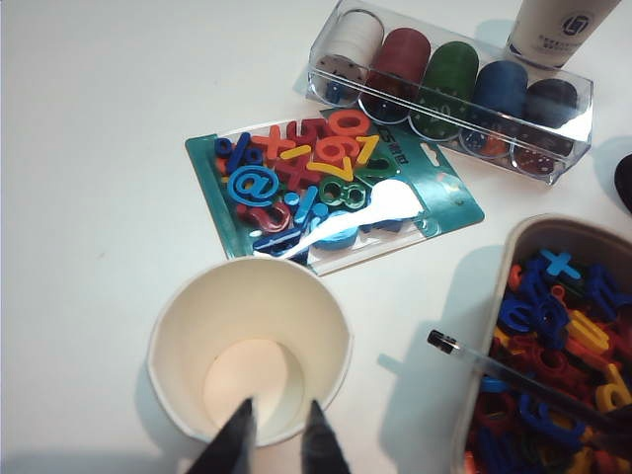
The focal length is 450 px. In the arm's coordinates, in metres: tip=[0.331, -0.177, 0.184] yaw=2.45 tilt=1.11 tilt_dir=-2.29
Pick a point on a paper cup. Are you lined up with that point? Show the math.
Paper cup: pixel (247, 360)
Where the gripper would land if lowered straight down: below the picture
Gap right in the picture ≈ -0.023 m
Gap up in the picture ≈ 0.060 m
Picture right, in the arm's axes = (cos(yaw), sin(yaw)) = (cos(2.45), sin(2.45)) = (-0.770, 0.638)
Picture up, in the arm's axes = (-sin(yaw), cos(yaw)) = (-0.638, -0.770)
Move = gap right · picture right + gap up · picture up = -0.023 · (-0.770, 0.638) + 0.060 · (-0.638, -0.770) = (-0.021, -0.061) m
Goal = tip + move = (0.331, -0.177) + (-0.021, -0.061) = (0.310, -0.238) m
Length of the move = √((-0.021)² + (-0.061)²) = 0.065 m
Lined up (within 0.02 m)? 0.065 ≥ 0.02, so no
